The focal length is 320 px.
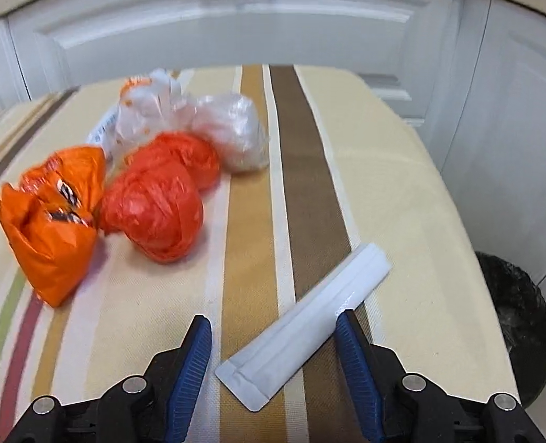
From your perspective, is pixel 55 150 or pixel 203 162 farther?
pixel 55 150

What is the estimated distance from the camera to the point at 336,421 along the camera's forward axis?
9.8 centimetres

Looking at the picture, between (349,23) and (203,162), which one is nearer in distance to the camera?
(203,162)

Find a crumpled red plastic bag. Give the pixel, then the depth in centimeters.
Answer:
(156, 211), 12.4 centimeters

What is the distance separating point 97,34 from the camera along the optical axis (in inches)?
15.30

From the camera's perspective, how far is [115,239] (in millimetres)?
159

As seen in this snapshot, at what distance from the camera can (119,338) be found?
120mm

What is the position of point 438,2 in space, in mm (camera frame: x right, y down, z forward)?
(298, -407, 427)

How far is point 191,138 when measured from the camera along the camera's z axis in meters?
0.16

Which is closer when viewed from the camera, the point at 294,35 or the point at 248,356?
the point at 248,356

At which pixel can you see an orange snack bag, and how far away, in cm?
[52, 222], 12.6 cm

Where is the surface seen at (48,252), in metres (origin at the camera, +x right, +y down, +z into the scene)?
(-0.099, 0.012, 0.117)

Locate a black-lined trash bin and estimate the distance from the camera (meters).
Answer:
(520, 316), 0.401 meters

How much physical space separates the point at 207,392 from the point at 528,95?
1.856ft

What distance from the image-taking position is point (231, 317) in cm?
12.9

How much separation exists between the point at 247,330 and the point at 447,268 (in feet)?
0.34

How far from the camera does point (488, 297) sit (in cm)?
13.3

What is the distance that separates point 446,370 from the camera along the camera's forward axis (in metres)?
0.11

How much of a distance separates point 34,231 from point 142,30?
0.43 m

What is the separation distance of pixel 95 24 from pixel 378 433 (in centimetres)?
56.8

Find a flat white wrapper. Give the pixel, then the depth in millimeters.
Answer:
[305,326], 119 millimeters
